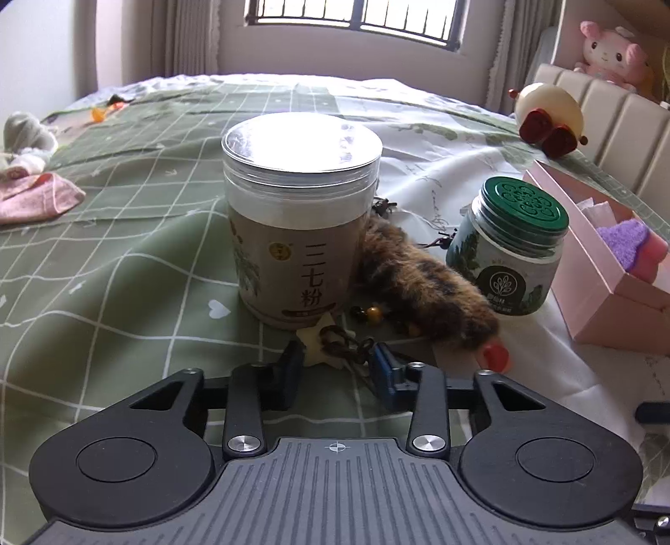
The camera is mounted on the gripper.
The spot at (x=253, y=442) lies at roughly 6.1 cm from the camera.
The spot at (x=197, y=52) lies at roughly 141.5 cm from the camera.
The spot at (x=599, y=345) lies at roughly 17.9 cm from the camera.
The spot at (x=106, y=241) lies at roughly 19.3 cm from the camera.
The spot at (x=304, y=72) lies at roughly 167.1 cm from the camera.
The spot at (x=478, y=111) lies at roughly 93.2 cm from the camera.
